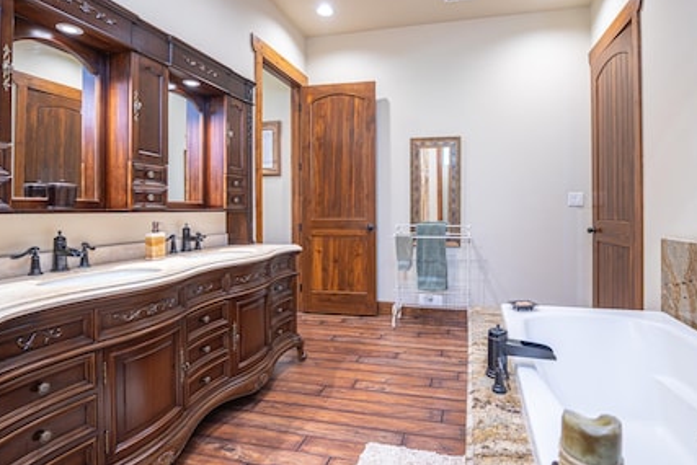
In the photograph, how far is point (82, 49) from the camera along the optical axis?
188cm

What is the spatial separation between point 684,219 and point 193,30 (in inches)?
115

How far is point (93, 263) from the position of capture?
6.47 feet

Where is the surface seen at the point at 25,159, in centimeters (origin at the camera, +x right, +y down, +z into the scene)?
(-126, -30, 168)

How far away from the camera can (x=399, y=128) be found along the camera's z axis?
388 centimetres

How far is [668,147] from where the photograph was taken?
192cm

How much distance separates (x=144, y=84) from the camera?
6.76 ft

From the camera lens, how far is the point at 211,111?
271 cm

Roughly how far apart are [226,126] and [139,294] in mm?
1481

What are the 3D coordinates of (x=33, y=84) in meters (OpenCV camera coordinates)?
(-1.27, -0.62, 1.71)

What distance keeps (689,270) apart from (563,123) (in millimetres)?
2117

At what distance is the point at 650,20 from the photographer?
2.06m

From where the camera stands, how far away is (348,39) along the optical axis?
3983mm

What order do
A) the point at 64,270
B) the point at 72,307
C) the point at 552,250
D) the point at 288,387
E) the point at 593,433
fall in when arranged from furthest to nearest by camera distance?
the point at 552,250, the point at 288,387, the point at 64,270, the point at 72,307, the point at 593,433

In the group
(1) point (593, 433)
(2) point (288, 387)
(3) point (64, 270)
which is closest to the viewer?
(1) point (593, 433)

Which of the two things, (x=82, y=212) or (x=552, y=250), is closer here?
(x=82, y=212)

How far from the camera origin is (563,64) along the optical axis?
11.0 ft

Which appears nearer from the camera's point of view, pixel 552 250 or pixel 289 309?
pixel 289 309

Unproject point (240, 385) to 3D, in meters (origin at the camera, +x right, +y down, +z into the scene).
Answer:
(-0.54, 0.78, 2.20)

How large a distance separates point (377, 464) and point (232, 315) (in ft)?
3.22

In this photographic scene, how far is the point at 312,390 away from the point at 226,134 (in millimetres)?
1726

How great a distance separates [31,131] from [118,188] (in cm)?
40

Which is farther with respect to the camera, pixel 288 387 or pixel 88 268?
pixel 288 387
